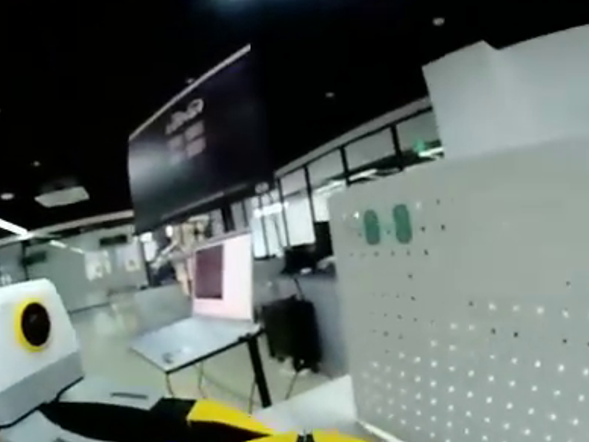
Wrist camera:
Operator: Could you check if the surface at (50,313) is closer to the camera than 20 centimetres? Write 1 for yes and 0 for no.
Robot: 1
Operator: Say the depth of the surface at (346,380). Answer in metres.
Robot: Depth: 0.611 metres.
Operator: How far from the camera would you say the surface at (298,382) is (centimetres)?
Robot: Somewhere near 231.6 centimetres.
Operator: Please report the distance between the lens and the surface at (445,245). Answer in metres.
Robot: Close to 0.298 metres.
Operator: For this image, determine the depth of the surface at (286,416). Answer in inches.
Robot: About 19.7 inches.
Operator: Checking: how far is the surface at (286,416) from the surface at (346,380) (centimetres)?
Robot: Looks like 17.0 centimetres.
